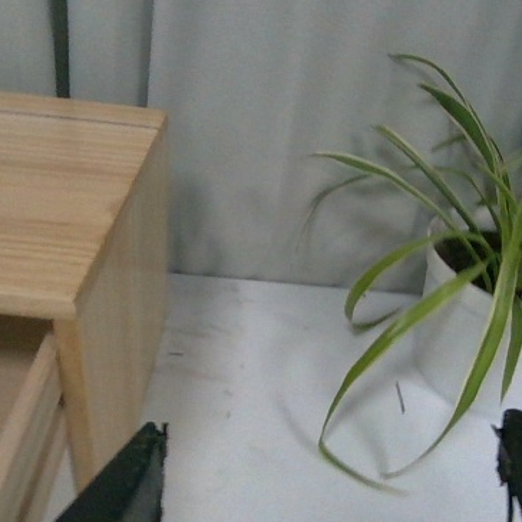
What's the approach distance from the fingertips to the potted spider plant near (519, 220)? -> The potted spider plant near (519, 220): 0.324 meters.
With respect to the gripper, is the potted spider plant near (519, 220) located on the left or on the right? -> Hmm, right.
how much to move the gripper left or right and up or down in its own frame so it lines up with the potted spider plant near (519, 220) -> Move the gripper 0.185 meters to the right and 0.092 meters down.
